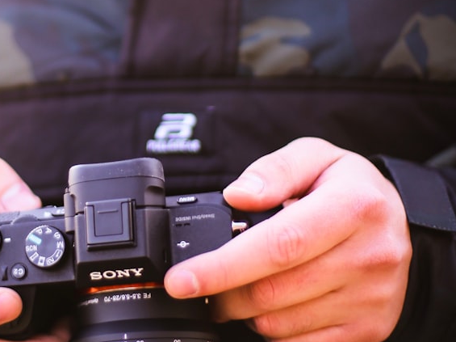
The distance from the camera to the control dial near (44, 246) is 18.3 in.
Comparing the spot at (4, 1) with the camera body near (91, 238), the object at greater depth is the spot at (4, 1).
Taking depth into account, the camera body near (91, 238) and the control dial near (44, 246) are 1.1 in apart.
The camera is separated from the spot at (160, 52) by 23.1 in.
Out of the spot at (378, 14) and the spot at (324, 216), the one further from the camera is the spot at (378, 14).
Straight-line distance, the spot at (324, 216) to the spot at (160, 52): 7.4 in.
